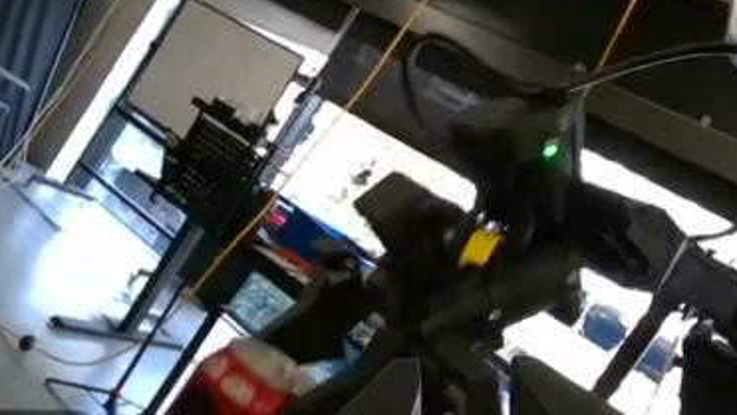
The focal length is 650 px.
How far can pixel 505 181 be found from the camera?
0.358 meters

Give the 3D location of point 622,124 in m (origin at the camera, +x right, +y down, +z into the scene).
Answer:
(1.302, -0.424, 3.276)

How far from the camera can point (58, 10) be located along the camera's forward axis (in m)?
4.208

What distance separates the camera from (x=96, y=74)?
4432 mm

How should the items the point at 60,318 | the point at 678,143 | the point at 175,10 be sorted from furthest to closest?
the point at 175,10
the point at 678,143
the point at 60,318

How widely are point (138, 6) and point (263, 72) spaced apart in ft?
3.278

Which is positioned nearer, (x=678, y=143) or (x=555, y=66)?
(x=678, y=143)

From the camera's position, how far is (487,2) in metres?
3.700

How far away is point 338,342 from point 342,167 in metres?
3.534

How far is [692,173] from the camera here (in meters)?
3.177

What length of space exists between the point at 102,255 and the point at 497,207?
404.3 cm

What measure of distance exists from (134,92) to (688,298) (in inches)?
181.42

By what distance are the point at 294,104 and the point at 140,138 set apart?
3.803 feet

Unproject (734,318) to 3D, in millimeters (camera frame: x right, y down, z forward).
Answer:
(280, 85, 472)

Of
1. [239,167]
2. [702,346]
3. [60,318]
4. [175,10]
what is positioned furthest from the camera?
[175,10]

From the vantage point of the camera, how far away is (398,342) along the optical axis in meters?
0.347

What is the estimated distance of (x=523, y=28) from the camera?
140.73 inches

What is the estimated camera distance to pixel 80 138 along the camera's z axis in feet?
14.638

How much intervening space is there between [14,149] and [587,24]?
356.2cm

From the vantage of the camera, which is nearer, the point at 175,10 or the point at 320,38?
the point at 320,38

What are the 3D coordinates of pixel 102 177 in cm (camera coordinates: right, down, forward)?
(-181.4, -19.4, 452.0)

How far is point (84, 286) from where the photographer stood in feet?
11.248

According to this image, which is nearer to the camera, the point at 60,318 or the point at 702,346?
the point at 702,346
